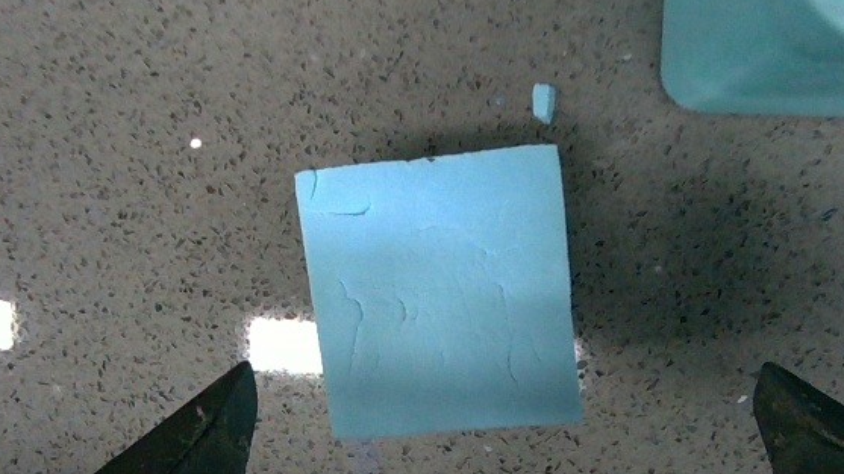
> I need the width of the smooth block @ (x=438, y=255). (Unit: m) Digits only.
0.05
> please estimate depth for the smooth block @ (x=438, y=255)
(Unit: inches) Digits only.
5
